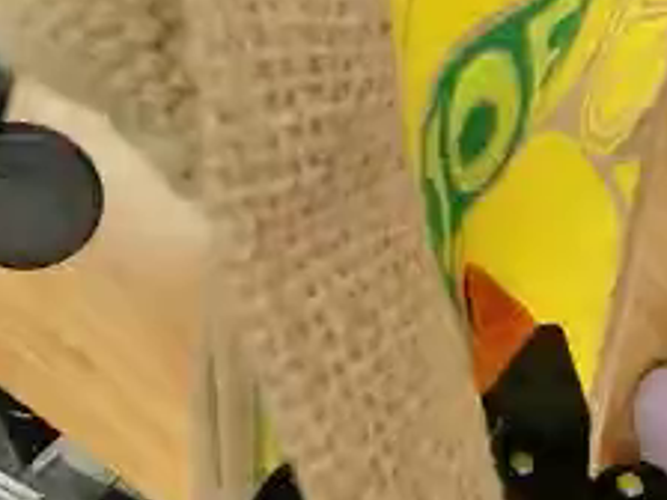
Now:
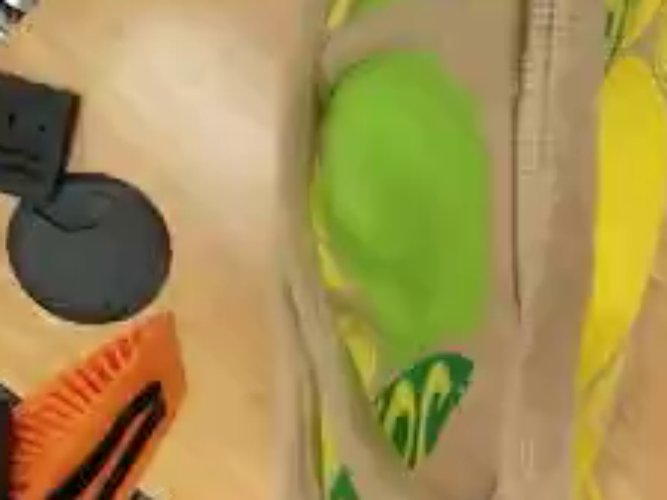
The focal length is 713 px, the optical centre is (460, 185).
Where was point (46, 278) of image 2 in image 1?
out of view
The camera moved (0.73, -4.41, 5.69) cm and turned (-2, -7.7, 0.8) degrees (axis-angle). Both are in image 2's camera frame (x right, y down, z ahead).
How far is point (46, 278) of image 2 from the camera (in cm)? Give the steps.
In image 1: out of view, so can't triangulate
Depth by eye ≈ 42.7 cm
